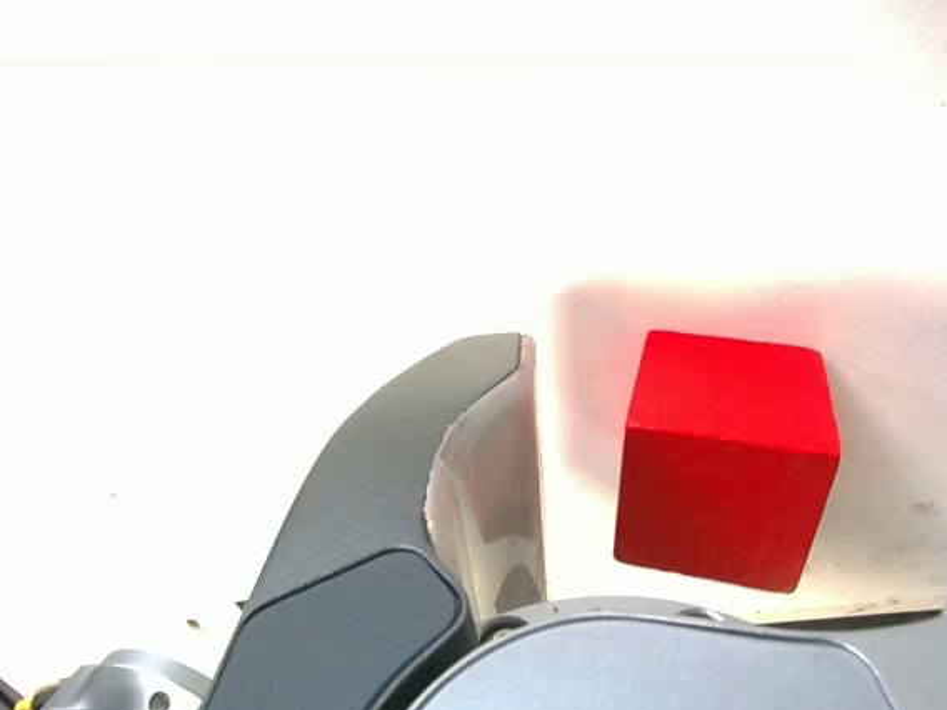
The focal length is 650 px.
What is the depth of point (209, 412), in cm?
22.2
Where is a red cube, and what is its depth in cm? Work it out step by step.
Location: (731, 450)
Opposite edges: (623, 445), (835, 475)
Apparent span = √((835 - 623)² + (475 - 445)²) = 214 px
Real span ≈ 3.8 cm
Distance from the camera = focal length · real span / apparent span = 650 · 3.8 / 214 = 11.5 cm
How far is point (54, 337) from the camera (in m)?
0.221
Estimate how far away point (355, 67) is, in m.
0.142
